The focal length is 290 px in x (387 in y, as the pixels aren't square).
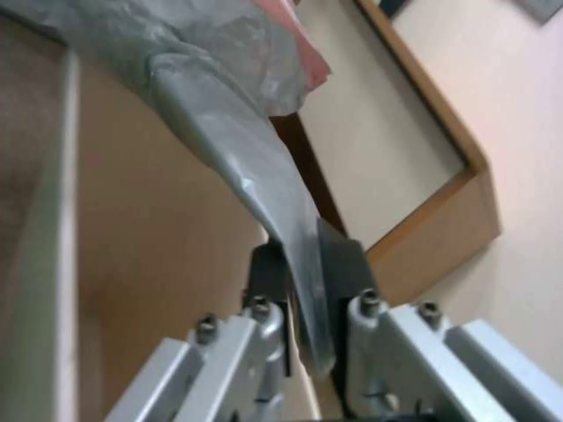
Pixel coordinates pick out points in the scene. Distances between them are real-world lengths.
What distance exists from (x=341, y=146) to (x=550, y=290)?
0.44 meters

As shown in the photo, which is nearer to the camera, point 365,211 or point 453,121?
point 453,121

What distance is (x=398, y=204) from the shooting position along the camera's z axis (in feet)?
1.17

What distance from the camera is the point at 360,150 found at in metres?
0.41

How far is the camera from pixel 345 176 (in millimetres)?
417

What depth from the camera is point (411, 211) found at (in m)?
0.35

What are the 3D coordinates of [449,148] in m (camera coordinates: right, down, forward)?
(0.190, -0.054, 0.322)

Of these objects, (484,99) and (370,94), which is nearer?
(370,94)

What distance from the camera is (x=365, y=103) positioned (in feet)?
1.34

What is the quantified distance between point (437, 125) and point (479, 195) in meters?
0.10

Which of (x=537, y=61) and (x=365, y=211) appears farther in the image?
(x=537, y=61)

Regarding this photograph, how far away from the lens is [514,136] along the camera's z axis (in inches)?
22.37

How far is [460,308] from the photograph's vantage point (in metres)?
0.59

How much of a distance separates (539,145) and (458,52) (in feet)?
0.77

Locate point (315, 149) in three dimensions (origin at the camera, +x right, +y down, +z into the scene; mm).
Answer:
(54, -75, 464)

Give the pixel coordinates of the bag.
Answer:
(235,135)

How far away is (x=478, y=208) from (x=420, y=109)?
5.70 inches

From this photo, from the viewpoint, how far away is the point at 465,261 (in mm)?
592
